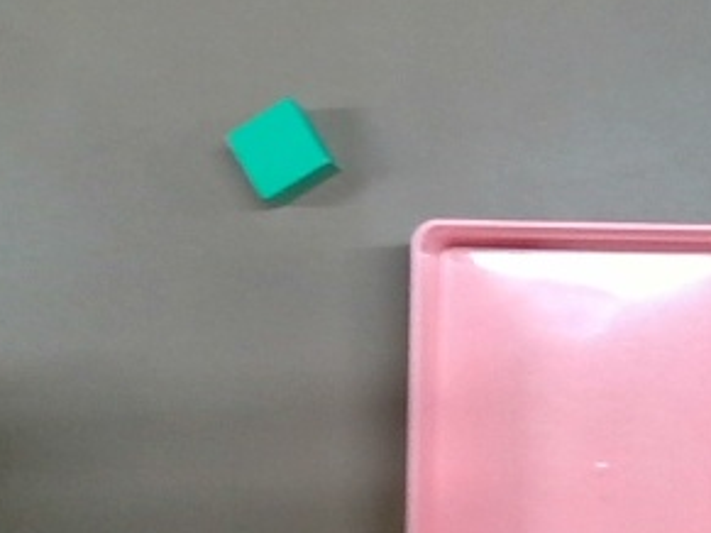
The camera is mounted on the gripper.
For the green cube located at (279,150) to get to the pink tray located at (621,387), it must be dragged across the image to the right.
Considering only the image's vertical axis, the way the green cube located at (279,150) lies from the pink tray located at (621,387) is up.
